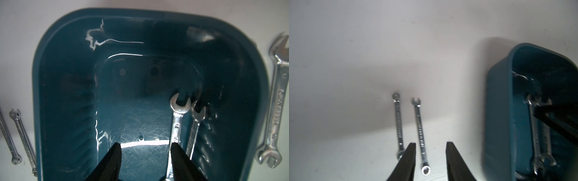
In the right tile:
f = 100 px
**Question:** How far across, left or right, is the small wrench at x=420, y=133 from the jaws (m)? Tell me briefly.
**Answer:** Just about 0.020 m left.

